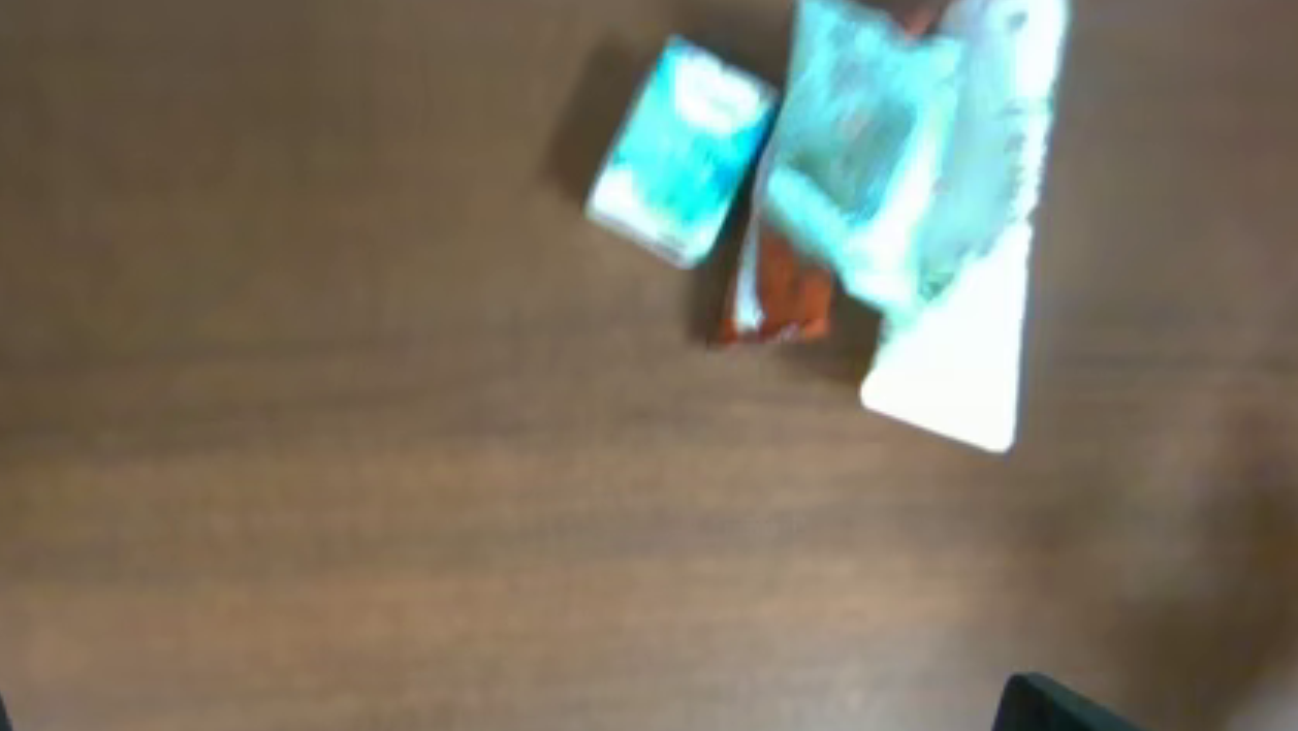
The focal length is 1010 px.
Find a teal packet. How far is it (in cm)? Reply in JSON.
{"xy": [689, 137], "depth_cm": 40.1}
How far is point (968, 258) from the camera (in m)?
0.39
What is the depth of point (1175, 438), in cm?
44.1
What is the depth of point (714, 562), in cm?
40.0
